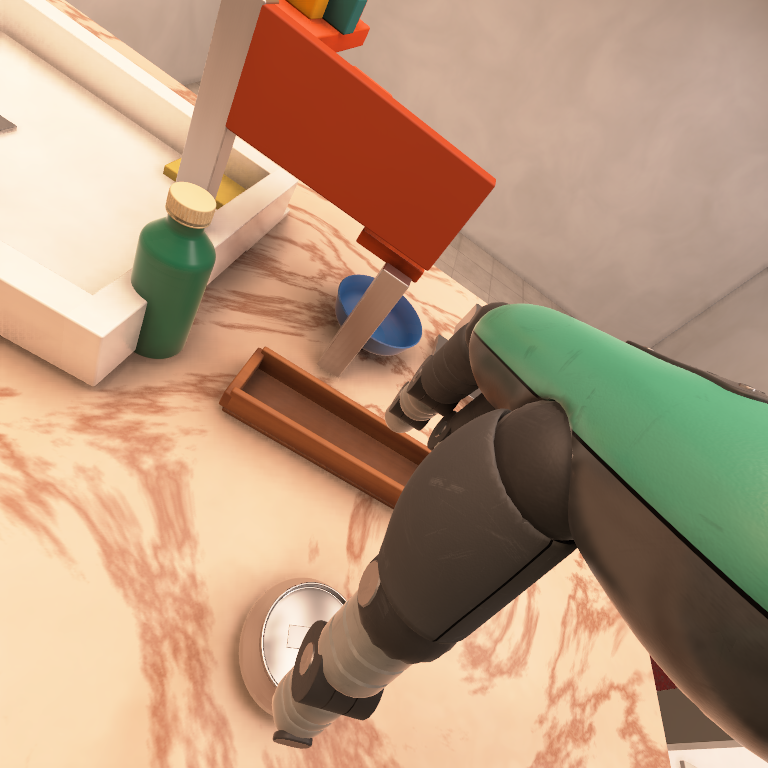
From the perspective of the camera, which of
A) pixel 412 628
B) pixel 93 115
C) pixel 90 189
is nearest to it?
pixel 412 628

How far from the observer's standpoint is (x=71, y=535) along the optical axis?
303mm

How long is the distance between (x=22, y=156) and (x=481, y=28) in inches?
119.74

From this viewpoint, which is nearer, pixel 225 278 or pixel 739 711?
pixel 739 711

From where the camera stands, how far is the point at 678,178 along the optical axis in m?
2.902

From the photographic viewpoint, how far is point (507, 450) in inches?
3.74

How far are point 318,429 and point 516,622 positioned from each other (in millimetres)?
279

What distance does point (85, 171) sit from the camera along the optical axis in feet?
1.576

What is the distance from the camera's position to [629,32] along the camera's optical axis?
2.520 meters

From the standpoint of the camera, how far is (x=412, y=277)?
0.434 m

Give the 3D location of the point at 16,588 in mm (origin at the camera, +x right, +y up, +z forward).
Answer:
(-223, -124, 274)

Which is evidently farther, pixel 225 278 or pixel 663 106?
pixel 663 106

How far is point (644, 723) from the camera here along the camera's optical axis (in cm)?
46.6

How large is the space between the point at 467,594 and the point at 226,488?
31.8 centimetres

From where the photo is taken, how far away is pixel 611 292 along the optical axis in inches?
136.71

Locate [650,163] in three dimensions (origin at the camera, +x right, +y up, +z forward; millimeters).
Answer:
(1707, 1412, 2886)

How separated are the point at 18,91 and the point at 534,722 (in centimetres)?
83.0

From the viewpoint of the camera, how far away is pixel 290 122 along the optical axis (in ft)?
1.171

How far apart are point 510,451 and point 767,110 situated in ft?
12.063

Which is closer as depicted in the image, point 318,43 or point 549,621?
point 318,43

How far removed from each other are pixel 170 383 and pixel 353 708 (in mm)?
342

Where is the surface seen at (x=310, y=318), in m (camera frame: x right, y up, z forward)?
(-0.091, 0.081, 0.561)

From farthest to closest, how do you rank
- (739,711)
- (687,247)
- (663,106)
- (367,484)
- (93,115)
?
(687,247) → (663,106) → (93,115) → (367,484) → (739,711)
